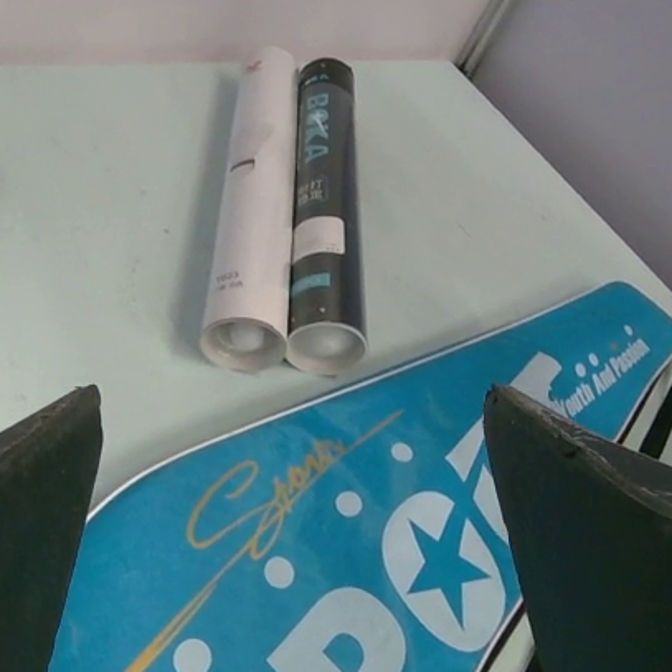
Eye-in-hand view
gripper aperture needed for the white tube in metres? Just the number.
0.060
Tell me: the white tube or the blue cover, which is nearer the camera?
blue cover
